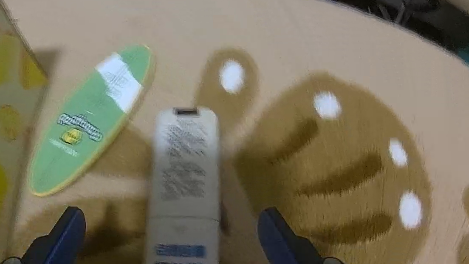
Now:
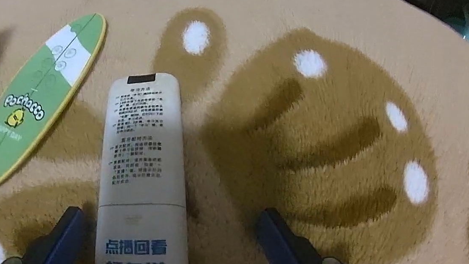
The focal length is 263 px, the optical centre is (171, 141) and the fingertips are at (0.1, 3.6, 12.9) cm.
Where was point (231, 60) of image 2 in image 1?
[260, 98]
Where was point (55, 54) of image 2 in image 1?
[107, 81]
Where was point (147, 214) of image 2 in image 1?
[190, 225]
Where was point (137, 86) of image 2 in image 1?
[183, 118]
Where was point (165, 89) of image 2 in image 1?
[207, 123]
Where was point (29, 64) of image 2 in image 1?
[84, 88]
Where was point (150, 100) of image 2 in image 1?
[194, 132]
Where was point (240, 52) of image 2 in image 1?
[268, 92]
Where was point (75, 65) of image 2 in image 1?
[128, 94]
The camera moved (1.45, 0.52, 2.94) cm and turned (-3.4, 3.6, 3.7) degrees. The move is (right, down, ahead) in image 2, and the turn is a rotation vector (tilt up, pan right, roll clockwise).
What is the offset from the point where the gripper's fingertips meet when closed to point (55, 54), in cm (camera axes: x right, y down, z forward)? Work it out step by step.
In image 1: (107, 81)
Lens distortion: too large to triangulate
Estimated depth ~ 16.4 cm
Right of the camera ~ -8.1 cm
Down from the camera ~ -6.1 cm
From the fingertips = (right, down, depth) - fingertips = (-8.1, -6.1, 16.4) - (0.1, 3.6, 12.9) = (-8.2, -9.7, 3.5) cm
Is that point where the fingertips would close? no
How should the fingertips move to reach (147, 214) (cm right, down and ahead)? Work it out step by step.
In image 1: (190, 225)
Lens distortion: too large to triangulate
Estimated depth ~ 10.7 cm
Right of the camera = (x - centre x) * depth / focal length = (147 - 171) * 10.7 / 263 = -1.0 cm
Down from the camera = (y - centre y) * depth / focal length = (214 - 141) * 10.7 / 263 = 3.0 cm
From the fingertips = (right, down, depth) - fingertips = (-1.0, 3.0, 10.7) - (0.1, 3.6, 12.9) = (-1.1, -0.6, -2.2) cm
Is that point where the fingertips would close? maybe
